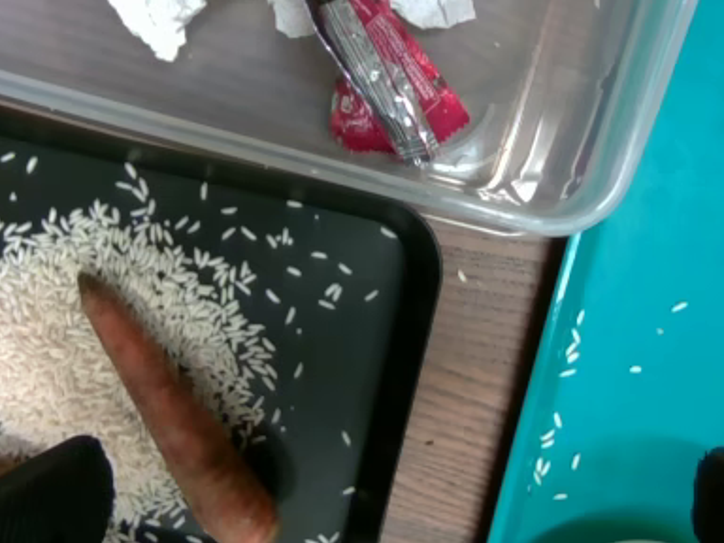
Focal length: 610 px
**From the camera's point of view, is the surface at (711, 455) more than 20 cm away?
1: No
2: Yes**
1: No

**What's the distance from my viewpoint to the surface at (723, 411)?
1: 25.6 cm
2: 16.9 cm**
1: 25.6 cm

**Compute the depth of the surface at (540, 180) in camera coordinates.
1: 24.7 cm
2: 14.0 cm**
1: 24.7 cm

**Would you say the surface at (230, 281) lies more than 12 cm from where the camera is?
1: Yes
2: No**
1: Yes

